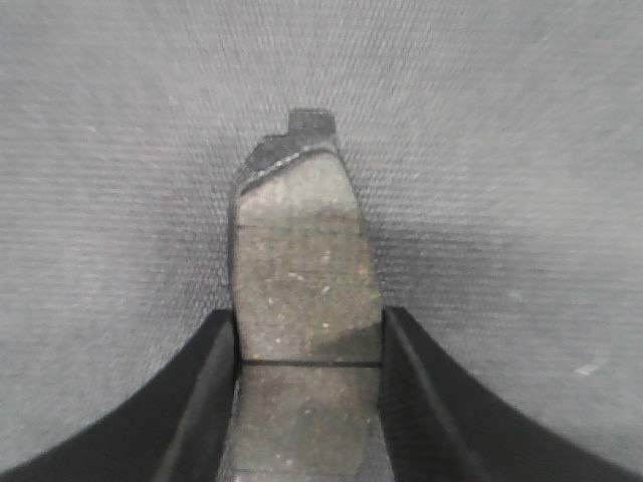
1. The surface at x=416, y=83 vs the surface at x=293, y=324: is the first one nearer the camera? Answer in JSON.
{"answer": false}
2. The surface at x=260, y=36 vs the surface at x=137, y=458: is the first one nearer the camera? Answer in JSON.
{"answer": false}
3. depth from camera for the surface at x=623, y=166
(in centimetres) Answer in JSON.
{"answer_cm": 14.7}
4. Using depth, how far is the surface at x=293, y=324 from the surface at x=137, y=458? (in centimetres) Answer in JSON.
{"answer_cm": 5.3}
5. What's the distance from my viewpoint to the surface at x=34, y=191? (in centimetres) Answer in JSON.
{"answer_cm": 14.9}
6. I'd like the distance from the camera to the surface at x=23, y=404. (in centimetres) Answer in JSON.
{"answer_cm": 15.7}
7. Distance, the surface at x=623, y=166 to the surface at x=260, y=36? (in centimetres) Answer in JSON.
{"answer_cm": 11.2}
